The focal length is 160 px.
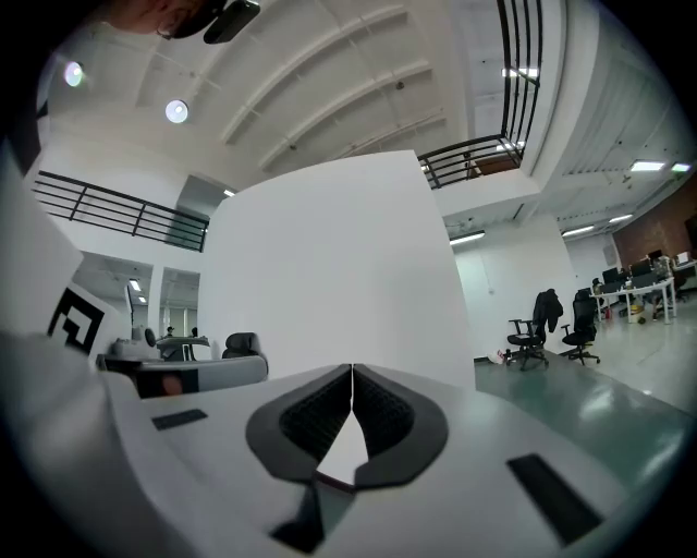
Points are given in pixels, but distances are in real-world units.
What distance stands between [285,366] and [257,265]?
0.78 metres

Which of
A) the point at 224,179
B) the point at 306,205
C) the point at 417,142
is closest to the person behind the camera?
the point at 306,205

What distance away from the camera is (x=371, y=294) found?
0.71 metres

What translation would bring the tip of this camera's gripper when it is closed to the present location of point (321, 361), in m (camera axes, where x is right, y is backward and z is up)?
(-0.145, -0.678, -0.361)

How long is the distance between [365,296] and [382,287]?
91mm

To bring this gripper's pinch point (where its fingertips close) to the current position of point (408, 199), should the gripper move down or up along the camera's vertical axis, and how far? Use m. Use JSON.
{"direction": "up", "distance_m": 0.425}

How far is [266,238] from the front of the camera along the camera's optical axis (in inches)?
46.49

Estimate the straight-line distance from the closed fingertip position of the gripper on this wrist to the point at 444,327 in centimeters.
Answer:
57.9

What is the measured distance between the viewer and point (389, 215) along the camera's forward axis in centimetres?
72.0

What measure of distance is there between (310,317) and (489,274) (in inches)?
129.77

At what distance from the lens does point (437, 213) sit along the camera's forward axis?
617 mm

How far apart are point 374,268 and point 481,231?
258.2 cm

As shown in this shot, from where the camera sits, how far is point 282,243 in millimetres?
1062

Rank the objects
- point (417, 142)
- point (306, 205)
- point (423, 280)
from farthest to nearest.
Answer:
point (417, 142) → point (306, 205) → point (423, 280)

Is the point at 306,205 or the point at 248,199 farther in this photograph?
the point at 248,199

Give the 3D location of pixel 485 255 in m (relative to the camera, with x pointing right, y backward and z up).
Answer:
(2.549, -2.591, 0.483)

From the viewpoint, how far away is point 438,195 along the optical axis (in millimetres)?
1924

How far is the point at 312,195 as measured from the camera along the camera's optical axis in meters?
0.99

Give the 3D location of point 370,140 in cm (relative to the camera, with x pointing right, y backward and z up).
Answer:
(51.5, -353.6, 373.9)

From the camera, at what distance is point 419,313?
60.2 centimetres

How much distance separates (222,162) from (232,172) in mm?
351

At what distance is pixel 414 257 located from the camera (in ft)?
2.11

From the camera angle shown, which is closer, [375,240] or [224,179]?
[375,240]

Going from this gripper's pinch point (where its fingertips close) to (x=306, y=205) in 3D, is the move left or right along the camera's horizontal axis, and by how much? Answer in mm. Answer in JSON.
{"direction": "left", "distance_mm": 289}

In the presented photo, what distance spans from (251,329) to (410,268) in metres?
1.18

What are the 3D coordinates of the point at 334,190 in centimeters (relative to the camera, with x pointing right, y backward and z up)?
(-9.9, -90.4, 54.4)

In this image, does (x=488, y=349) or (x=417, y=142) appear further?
(x=417, y=142)
